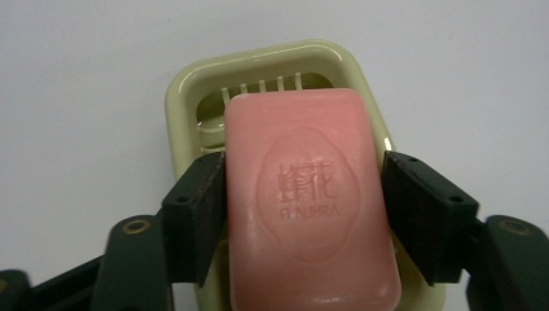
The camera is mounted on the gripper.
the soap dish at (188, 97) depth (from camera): 12cm.
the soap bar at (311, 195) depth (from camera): 8cm.
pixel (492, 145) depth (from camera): 15cm.
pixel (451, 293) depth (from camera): 11cm.
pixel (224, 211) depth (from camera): 9cm.
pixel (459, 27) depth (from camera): 17cm.
